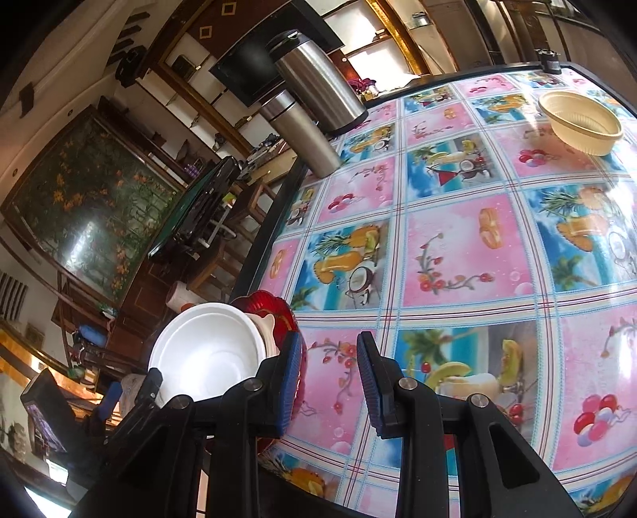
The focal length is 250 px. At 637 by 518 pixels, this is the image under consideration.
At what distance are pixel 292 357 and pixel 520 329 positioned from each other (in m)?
0.176

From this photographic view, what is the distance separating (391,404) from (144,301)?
302.3 centimetres

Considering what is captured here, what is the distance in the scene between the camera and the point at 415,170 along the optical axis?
316mm

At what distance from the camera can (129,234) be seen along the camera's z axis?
2.250 m

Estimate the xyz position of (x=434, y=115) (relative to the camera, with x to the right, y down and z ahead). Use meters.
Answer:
(0.211, -0.305, 0.365)

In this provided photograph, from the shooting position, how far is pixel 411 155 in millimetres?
340

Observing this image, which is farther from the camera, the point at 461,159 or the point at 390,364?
the point at 461,159

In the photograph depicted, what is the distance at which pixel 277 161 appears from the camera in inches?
94.60

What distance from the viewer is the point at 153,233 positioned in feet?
8.309

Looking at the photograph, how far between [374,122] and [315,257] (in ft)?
1.265

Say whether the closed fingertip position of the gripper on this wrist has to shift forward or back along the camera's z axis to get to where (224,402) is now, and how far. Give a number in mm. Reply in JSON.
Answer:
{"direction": "back", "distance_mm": 61}

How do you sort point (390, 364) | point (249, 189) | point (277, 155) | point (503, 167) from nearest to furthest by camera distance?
point (390, 364) < point (503, 167) < point (249, 189) < point (277, 155)

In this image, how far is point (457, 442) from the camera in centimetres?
6.1

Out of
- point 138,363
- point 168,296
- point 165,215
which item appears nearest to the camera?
point 138,363

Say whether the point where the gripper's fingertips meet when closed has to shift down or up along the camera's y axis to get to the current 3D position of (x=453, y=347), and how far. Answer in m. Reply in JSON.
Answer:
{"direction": "down", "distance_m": 0.024}

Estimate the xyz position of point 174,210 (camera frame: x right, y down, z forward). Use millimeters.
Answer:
(-1525, -647, 2084)

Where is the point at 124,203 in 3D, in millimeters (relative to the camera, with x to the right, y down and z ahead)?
(-2493, -878, 2187)

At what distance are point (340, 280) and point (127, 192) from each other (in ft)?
10.936

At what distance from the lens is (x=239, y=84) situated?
188.2 centimetres

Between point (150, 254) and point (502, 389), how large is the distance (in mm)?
2403

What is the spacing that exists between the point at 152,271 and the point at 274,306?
289.5 cm

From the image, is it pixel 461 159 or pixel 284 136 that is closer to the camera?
pixel 461 159

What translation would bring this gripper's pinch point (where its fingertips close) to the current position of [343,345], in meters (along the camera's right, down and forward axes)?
(0.017, 0.035, 0.111)

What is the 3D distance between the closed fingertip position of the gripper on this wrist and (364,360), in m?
0.032

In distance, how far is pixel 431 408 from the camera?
6.3 cm

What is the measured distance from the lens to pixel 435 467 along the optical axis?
1.65 inches

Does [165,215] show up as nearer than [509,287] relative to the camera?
No
